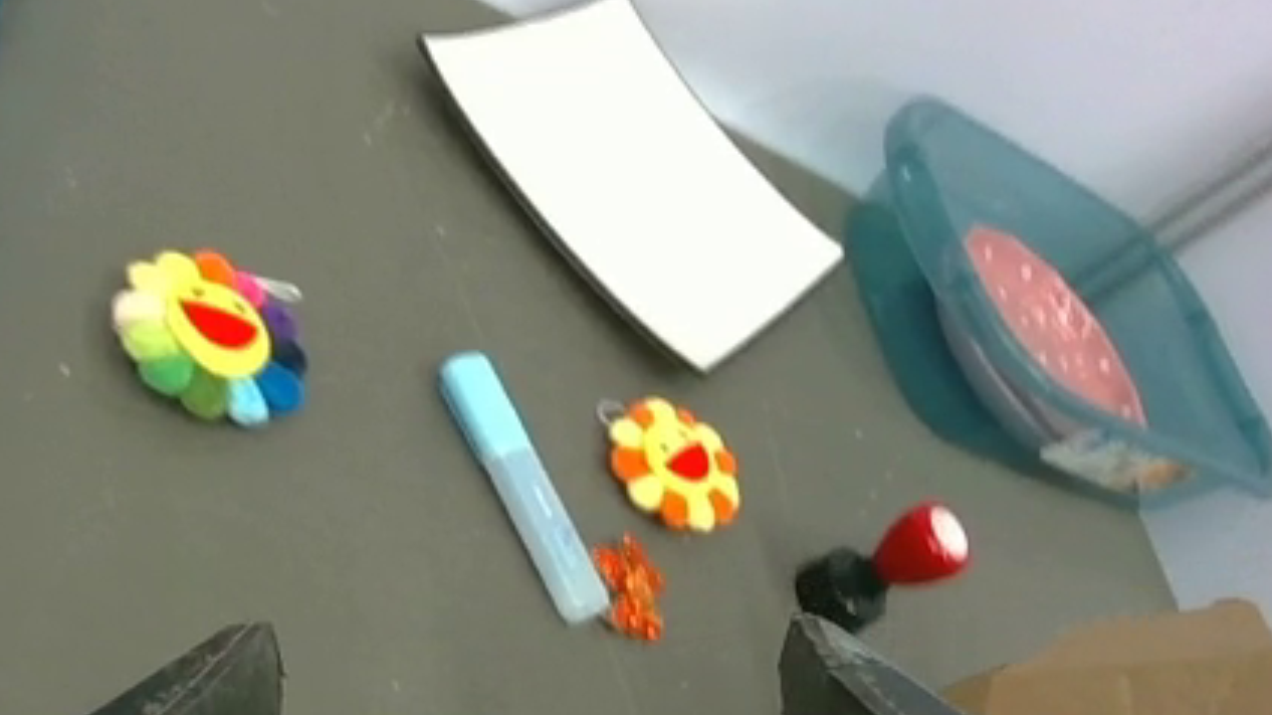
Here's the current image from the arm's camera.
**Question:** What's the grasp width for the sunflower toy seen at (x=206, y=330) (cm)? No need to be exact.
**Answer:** The sunflower toy seen at (x=206, y=330): about 7 centimeters.

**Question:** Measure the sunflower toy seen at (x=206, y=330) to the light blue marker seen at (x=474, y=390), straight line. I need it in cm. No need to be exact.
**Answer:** Roughly 11 centimeters in a straight line.

